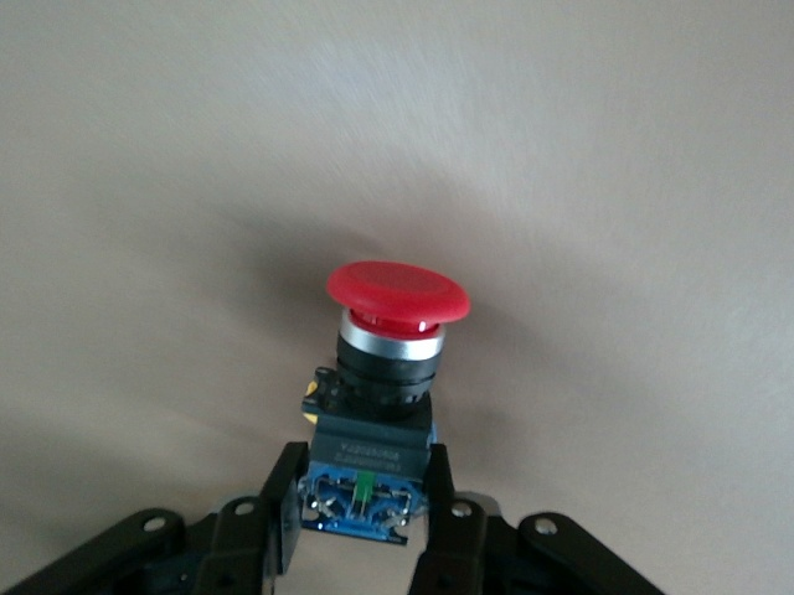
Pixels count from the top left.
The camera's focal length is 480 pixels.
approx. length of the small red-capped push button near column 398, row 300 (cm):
3.9
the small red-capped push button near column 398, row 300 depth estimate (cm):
12.5
